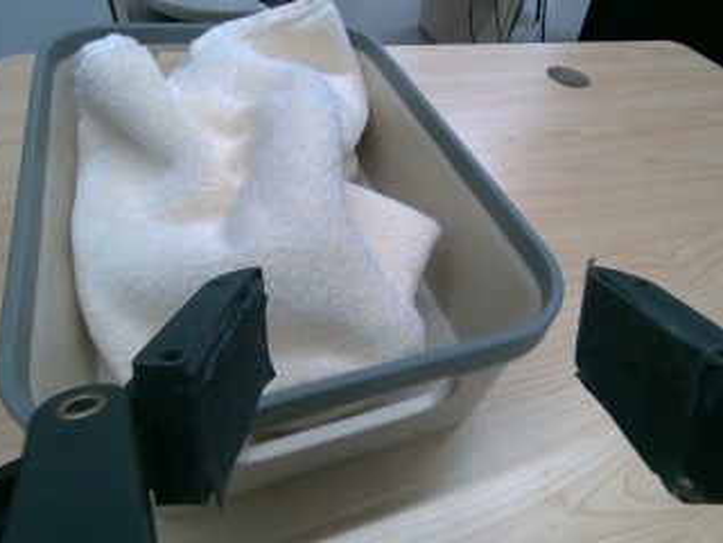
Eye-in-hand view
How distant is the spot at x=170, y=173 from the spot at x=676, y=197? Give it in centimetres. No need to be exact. 39 centimetres.
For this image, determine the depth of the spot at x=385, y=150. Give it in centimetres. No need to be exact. 32 centimetres.
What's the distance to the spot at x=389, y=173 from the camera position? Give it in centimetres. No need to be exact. 32 centimetres.
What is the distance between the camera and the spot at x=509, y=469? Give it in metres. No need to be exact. 0.23 metres.
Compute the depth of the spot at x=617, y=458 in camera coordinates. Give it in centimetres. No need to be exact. 24 centimetres.
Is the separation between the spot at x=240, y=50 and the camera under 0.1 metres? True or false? False.
